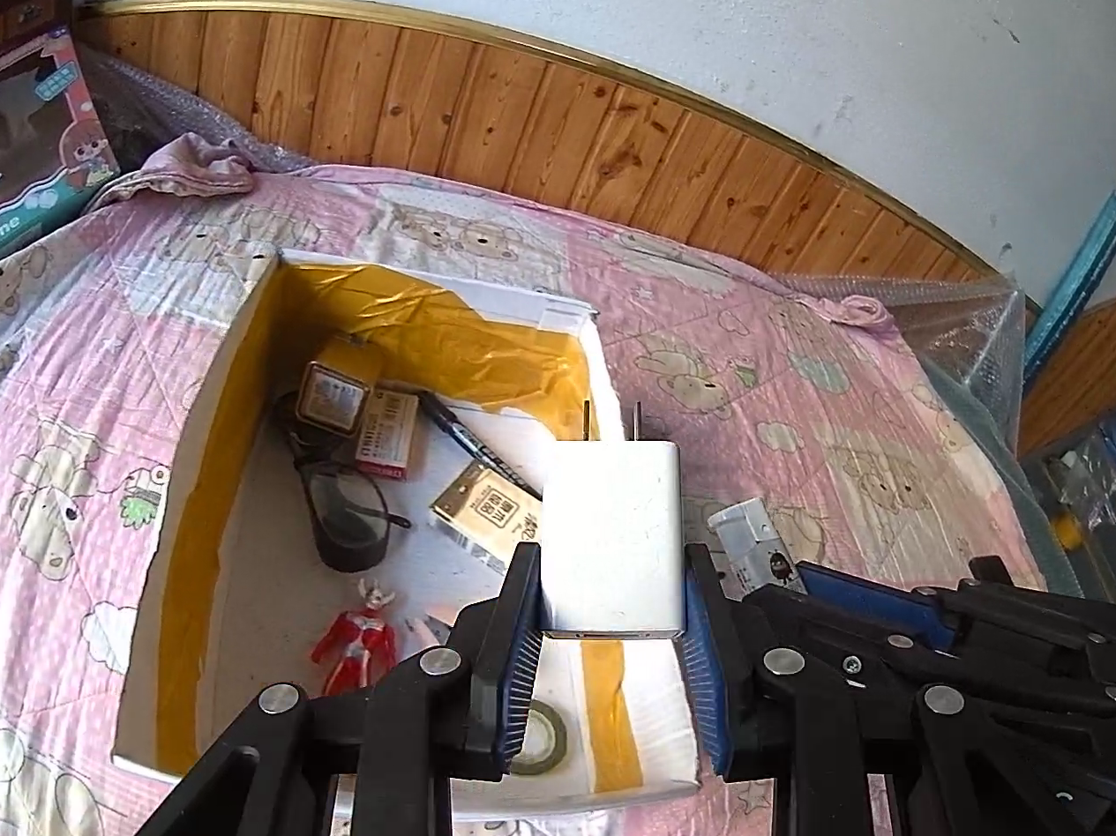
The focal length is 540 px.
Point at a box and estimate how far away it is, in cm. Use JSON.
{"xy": [240, 593], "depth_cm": 25.6}
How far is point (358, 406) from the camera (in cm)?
32.5
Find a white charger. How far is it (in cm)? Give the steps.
Pixel: (612, 526)
Edges: (610, 440), (610, 638)
Size in the image = 638 - 440 = 198 px
Real size ~ 4.2 cm
Distance = focal length * real size / size in the image = 540 * 4.2 / 198 = 11.5 cm
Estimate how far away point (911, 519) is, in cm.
56.3
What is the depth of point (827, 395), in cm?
67.2
